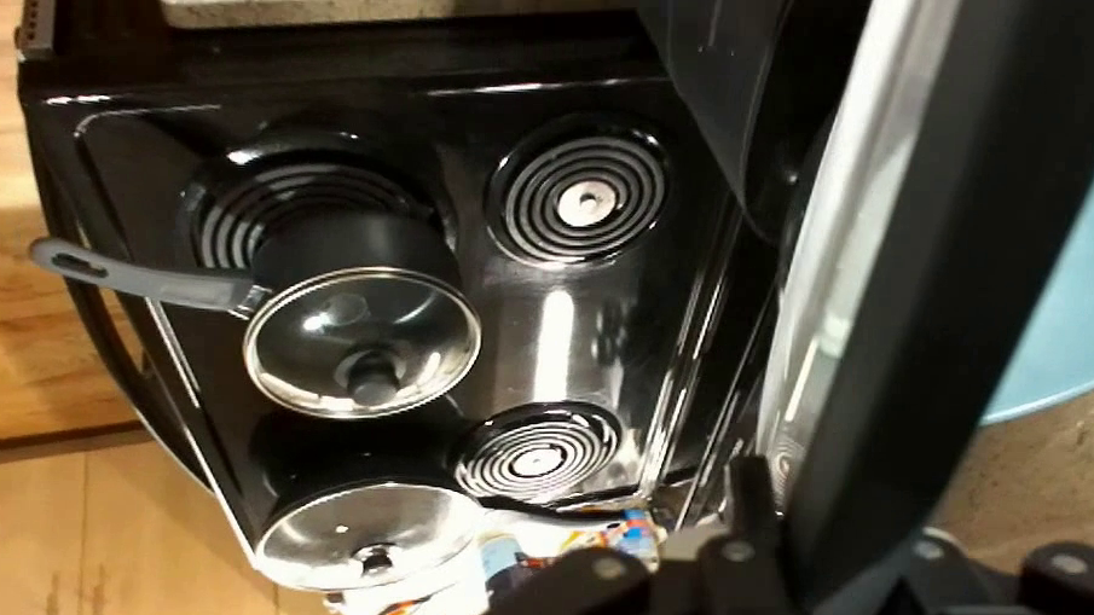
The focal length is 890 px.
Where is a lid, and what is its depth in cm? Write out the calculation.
Location: (364, 337)
Endpoints: (246, 357), (479, 328)
Span in pixels = √((479 - 246)² + (357 - 328)²) = 235 px
Physical span ≈ 18.9 cm
Depth = focal length × physical span / span in pixels = 890 × 18.9 / 235 = 71.6 cm
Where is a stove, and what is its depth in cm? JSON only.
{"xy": [499, 128], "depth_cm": 72.4}
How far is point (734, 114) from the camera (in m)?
0.500
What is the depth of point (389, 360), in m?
0.760
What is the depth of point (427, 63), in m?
0.672
